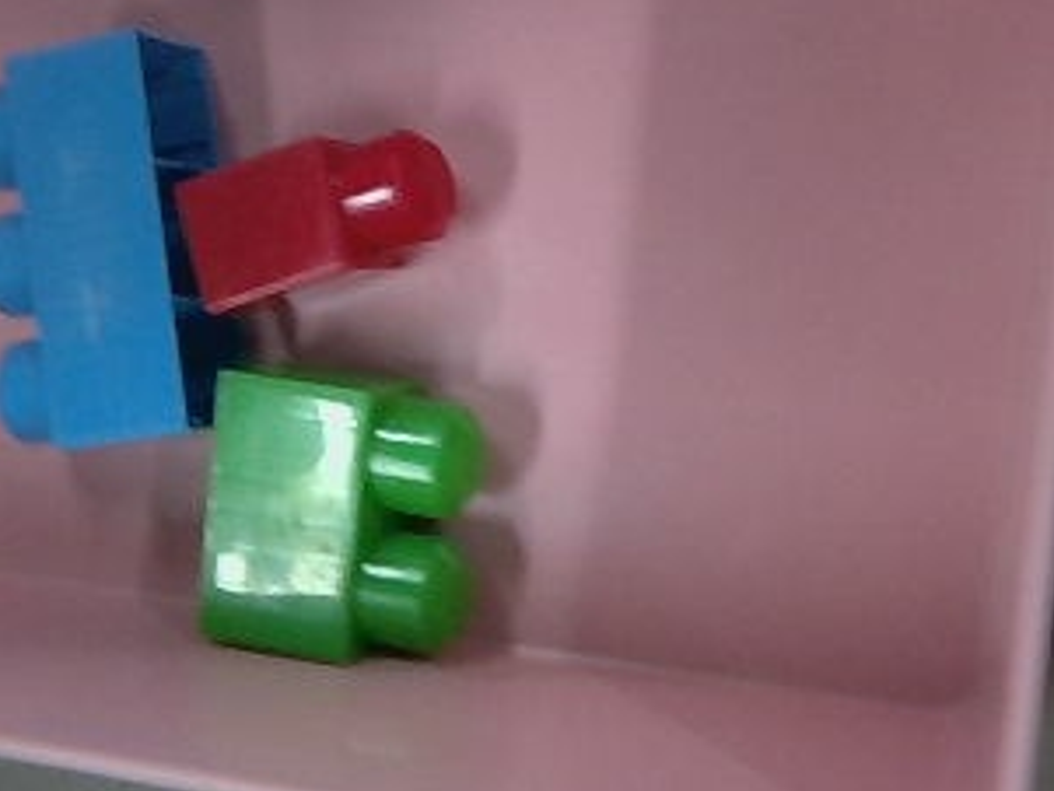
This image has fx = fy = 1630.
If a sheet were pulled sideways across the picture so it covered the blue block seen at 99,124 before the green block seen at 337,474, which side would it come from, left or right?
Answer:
Left.
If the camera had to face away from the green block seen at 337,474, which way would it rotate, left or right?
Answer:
Right.
